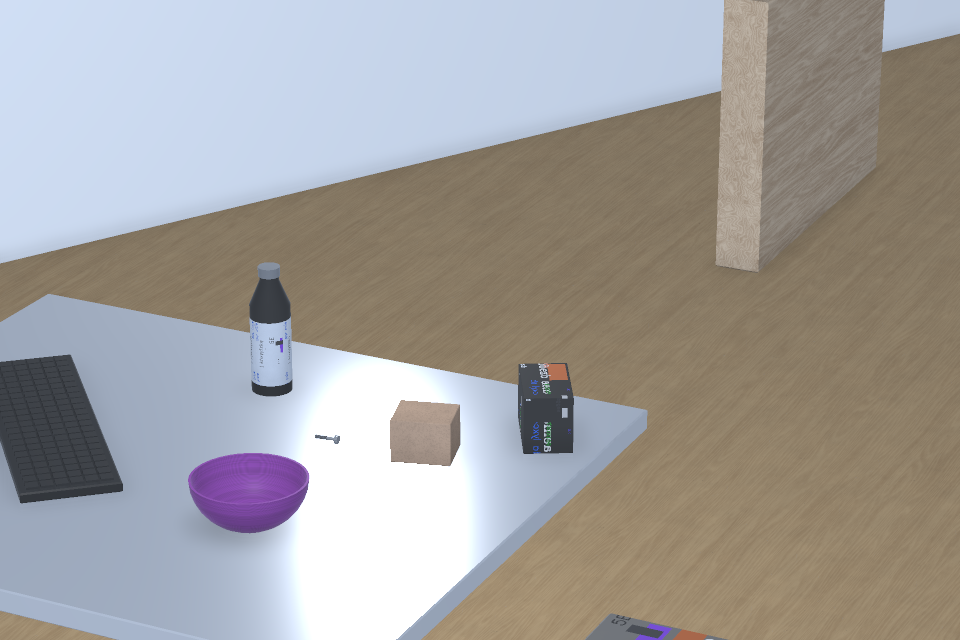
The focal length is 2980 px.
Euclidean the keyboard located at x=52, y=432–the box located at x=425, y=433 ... 0.49 m
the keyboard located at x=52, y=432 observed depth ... 3.90 m
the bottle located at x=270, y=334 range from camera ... 4.01 m
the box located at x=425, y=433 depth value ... 3.83 m
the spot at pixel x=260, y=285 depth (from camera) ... 4.01 m
